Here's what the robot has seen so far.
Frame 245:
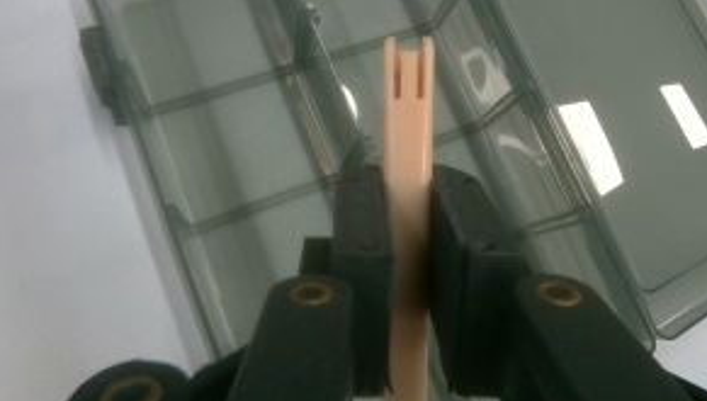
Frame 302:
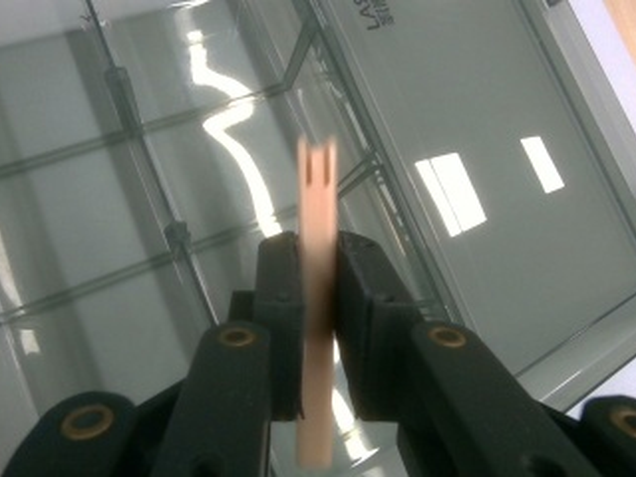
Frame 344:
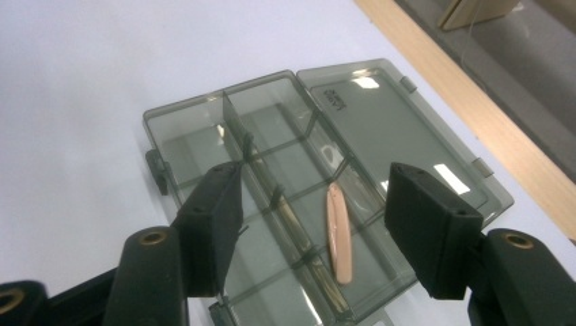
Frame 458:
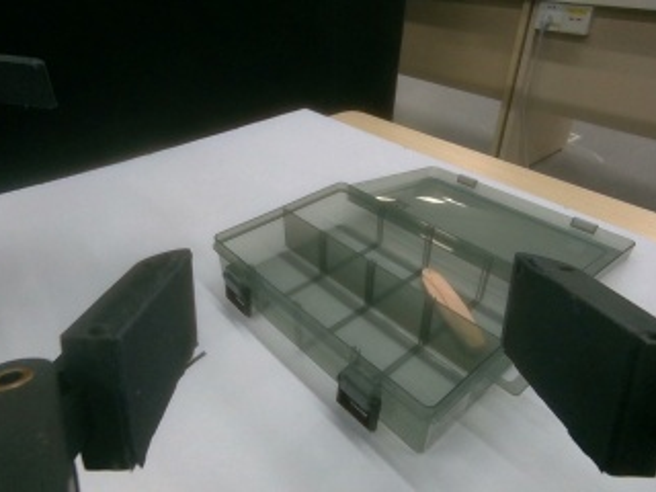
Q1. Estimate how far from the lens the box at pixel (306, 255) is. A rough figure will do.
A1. 357 mm

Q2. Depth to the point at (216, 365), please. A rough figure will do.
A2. 274 mm

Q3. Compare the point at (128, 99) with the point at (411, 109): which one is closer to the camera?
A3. The point at (128, 99)

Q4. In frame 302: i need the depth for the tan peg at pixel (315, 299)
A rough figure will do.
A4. 90 mm

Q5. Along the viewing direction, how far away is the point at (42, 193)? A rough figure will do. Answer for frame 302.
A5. 141 mm

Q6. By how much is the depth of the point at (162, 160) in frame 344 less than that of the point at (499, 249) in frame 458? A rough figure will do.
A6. 169 mm

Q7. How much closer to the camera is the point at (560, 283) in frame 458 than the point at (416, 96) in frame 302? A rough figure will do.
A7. 114 mm

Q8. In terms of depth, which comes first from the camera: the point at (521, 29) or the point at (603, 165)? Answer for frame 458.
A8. The point at (521, 29)

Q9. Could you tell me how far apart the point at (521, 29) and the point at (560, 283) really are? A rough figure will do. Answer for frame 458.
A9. 1654 mm

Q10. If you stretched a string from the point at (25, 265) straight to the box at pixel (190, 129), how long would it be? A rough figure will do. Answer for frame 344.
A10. 146 mm

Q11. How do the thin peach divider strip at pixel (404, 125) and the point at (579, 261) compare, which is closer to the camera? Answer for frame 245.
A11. The thin peach divider strip at pixel (404, 125)

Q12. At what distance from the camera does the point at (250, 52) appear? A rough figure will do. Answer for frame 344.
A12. 326 mm

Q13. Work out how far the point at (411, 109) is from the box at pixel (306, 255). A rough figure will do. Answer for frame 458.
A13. 2310 mm

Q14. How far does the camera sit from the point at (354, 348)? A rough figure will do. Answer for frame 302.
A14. 79 mm

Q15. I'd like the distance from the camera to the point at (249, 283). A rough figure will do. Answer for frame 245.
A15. 194 mm

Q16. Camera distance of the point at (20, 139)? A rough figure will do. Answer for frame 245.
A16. 189 mm

